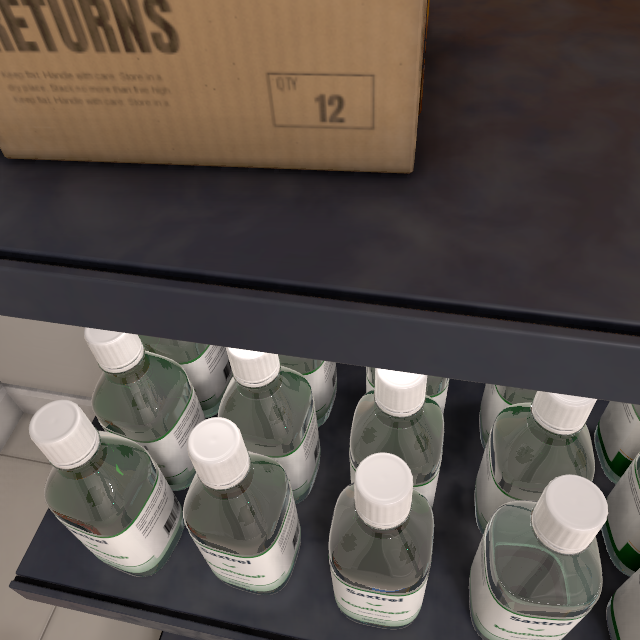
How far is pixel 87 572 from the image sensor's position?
573 mm

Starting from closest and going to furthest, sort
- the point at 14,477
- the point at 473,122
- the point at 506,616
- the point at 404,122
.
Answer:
the point at 404,122 < the point at 473,122 < the point at 506,616 < the point at 14,477

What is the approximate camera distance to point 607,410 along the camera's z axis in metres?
0.585

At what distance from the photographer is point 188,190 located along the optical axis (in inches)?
12.49

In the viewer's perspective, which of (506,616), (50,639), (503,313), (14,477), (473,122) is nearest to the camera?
(503,313)

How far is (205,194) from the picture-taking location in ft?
1.031

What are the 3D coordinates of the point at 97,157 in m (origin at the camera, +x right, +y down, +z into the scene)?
(-0.121, -0.088, 0.334)

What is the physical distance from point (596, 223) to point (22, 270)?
26.8cm

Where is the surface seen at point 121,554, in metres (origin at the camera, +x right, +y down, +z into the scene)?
(-0.166, 0.196, 0.513)

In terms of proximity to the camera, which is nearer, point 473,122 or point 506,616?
point 473,122

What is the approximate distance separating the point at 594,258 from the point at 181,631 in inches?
19.12

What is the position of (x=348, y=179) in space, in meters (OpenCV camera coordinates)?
(0.015, -0.072, 0.315)

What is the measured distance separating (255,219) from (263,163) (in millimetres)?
39

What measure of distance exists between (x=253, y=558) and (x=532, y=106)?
1.207ft

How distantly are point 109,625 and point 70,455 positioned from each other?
0.841 metres

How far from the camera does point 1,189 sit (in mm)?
328

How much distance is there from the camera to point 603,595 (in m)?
0.533

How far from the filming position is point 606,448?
0.586 meters

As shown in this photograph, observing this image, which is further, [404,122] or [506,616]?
[506,616]

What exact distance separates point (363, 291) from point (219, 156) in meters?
0.116

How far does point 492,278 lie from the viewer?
0.265 m

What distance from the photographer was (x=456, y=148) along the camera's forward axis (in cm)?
32.6

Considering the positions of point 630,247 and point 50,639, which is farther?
point 50,639
